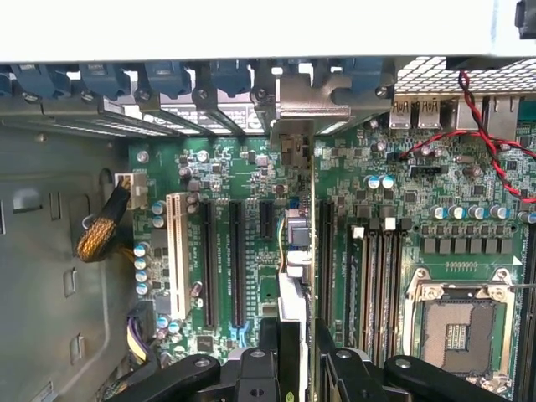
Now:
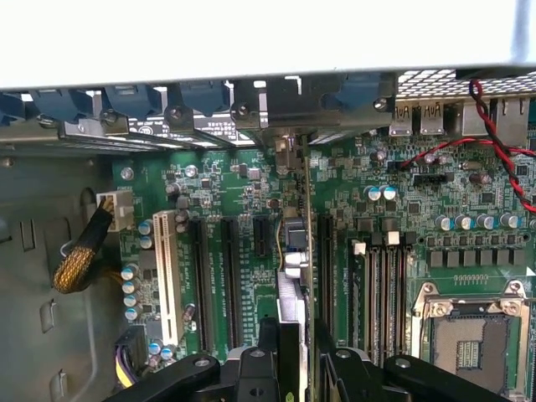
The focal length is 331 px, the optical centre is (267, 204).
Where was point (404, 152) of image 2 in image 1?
[403, 145]
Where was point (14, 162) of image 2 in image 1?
[47, 138]
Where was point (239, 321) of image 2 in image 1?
[243, 299]
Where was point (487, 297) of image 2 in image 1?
[476, 283]
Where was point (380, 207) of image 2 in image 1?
[379, 195]
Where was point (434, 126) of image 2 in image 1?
[431, 120]
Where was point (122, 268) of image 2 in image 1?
[135, 245]
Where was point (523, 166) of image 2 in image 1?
[513, 161]
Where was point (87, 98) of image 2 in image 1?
[126, 76]
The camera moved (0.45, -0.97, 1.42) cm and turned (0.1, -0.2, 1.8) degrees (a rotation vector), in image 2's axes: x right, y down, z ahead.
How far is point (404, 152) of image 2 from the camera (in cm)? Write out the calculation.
Match in image 1: (403, 145)
Lens distortion: small
Corrected for the turn = (403, 145) rotated by (-0.1, 0.2, -1.8) degrees = (402, 141)
Shift in y = 141 − 152 = -11 px
Pixels from centre = 141 − 204 = -63 px
Depth = (focal length × move down − pixels from centre × move ahead) ÷ shift = (331 × (-0.97) − (-63) × 1.42) ÷ (-11) = (-321.07 − (-89.46)) ÷ (-11) = -231.61 ÷ (-11) = 21.1 cm
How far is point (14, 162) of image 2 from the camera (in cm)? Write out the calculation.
Match in image 1: (47, 138)
Lens distortion: small
Corrected for the turn = (47, 138) rotated by (-0.1, 0.2, -1.8) degrees = (47, 146)
Shift in x = 47 − 14 = 33 px
Pixels from centre = 47 − 267 = -220 px
Depth = (focal length × move right − pixels from centre × move ahead) ÷ shift = (331 × 0.45 − (-220) × 1.42) ÷ 33 = (148.95 − (-312.4)) ÷ 33 = 461.35 ÷ 33 = 14.0 cm
